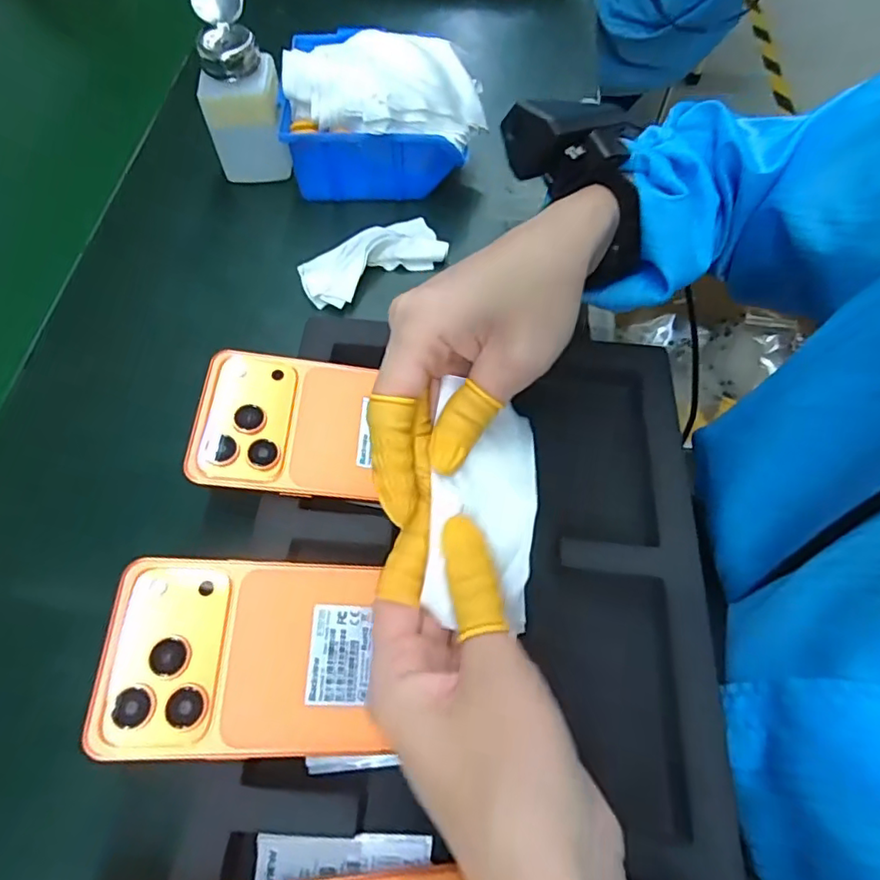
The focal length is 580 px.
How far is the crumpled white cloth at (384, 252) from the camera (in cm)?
41.7
